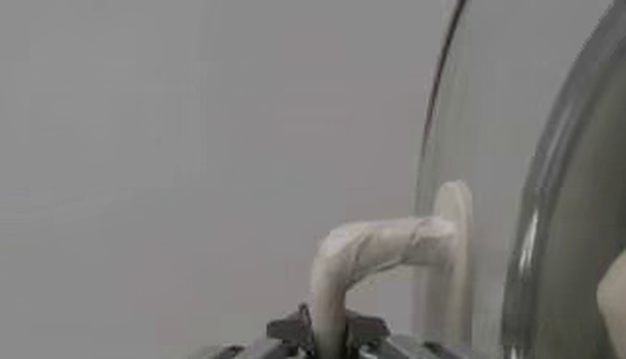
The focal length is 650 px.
Between the surface at 245,115 and the surface at 307,184, the distance is 7 cm.
The distance of the surface at 186,273 from the surface at 180,101 is about 13 cm.
Measured from the camera, the surface at 245,115 is 50 cm away.
The z-distance from the camera to the surface at 220,32 is 50 cm.
From where the picture was taken, the surface at 307,184 is about 51 cm away.
From where the picture was taken, the surface at 178,137 is about 50 cm away.
As the crow flies, the surface at 220,32 to the surface at 178,137 is 9 cm.
